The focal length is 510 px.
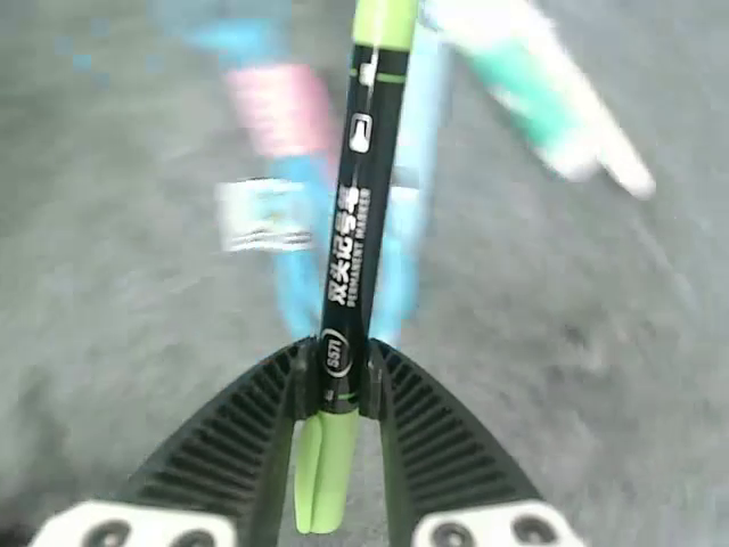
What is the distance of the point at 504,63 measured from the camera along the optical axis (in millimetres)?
213

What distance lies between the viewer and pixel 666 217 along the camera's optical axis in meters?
0.232

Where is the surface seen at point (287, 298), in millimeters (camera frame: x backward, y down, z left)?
(-214, 10, 37)

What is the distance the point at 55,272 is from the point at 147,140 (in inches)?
2.49

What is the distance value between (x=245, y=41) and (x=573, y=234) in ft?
0.519

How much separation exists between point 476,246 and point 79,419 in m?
0.180

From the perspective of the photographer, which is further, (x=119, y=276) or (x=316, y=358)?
(x=119, y=276)

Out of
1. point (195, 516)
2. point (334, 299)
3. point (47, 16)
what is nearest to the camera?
point (195, 516)

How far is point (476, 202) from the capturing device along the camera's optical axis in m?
0.221

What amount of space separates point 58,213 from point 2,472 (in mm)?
109

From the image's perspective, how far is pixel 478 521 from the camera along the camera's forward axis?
0.076 metres

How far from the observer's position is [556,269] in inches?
9.01

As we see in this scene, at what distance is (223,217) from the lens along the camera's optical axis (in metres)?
0.207

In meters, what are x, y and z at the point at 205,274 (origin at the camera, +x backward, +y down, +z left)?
(-0.209, 0.000, 0.069)

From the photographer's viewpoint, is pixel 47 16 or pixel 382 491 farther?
pixel 382 491

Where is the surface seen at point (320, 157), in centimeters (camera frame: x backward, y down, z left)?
(-20.8, -4.7, 2.2)

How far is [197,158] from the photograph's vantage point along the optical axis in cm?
20.3

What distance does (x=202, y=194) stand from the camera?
204 millimetres

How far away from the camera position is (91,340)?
207 millimetres

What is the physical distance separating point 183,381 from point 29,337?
0.062 m

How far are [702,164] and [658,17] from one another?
0.219 feet

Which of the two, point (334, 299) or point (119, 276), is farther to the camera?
point (119, 276)

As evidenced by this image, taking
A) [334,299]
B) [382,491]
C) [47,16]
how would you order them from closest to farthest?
[334,299], [47,16], [382,491]
